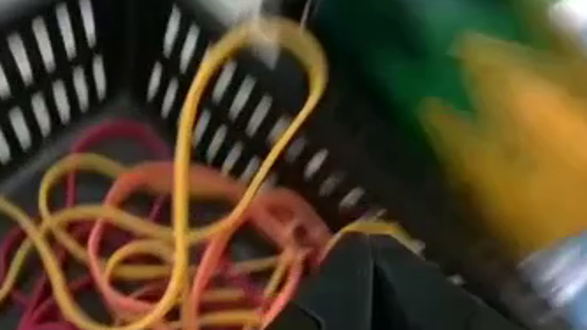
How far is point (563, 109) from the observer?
121 mm

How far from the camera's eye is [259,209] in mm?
161

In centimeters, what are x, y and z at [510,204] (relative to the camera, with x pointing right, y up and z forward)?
(5.9, -1.1, 15.3)

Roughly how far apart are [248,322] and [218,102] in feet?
0.205

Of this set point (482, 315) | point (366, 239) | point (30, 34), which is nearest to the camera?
point (482, 315)

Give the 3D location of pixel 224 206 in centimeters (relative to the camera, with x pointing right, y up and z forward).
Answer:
(-2.1, -1.3, 17.5)

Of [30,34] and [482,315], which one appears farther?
[30,34]

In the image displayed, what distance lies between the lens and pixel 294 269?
15.9cm

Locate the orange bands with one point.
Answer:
(276, 239)

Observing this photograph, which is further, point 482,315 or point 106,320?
point 106,320

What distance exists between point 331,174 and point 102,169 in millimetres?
69

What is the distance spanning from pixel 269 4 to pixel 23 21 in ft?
0.204

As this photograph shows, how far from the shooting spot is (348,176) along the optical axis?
0.151 m

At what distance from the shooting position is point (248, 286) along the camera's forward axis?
0.159 metres

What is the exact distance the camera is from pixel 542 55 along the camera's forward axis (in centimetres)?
11.7

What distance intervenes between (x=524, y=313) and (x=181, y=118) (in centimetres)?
10.7

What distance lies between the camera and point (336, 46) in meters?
0.164

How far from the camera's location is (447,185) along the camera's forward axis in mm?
161
